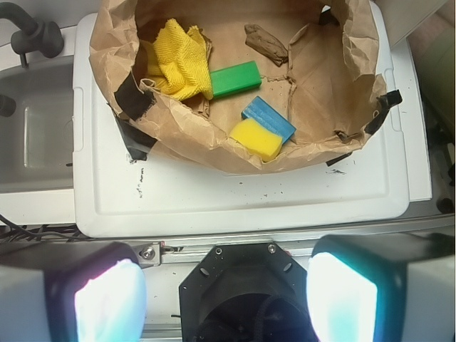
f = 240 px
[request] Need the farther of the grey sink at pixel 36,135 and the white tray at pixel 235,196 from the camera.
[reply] the grey sink
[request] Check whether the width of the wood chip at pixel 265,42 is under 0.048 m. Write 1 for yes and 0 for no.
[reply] 1
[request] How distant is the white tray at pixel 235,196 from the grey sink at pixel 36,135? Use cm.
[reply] 35.4 cm
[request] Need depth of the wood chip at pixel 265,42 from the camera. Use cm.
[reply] 28.0 cm
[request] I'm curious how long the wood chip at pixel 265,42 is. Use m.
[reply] 0.067 m
